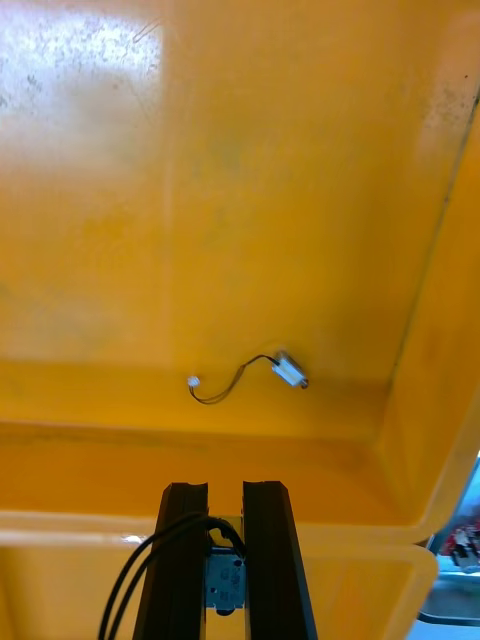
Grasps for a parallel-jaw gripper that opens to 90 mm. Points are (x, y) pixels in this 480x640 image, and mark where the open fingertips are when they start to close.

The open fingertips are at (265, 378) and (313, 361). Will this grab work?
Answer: Yes

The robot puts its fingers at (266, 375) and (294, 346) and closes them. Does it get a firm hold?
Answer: Yes

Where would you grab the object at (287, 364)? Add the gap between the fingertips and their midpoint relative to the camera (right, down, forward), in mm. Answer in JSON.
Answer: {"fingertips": [[271, 384], [309, 352]], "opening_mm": 33, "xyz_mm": [39, 38, 255]}

